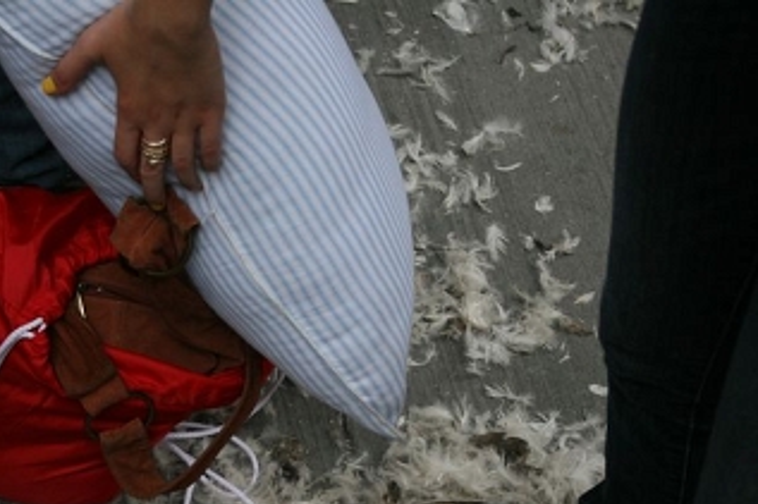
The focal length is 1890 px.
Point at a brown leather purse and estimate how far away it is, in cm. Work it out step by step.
Position in the image: (154, 333)
Endpoints: (142, 201), (149, 498)
Apparent size = √((149 - 142)² + (498 - 201)²) = 297 px
Real size ≈ 27.2 cm
Distance = focal length · real size / apparent size = 1890 · 27.2 / 297 = 173.1 cm
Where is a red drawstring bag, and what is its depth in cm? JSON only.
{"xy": [5, 366], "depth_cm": 172.0}
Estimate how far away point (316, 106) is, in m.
1.587
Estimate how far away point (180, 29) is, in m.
1.441
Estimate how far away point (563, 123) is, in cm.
223.7
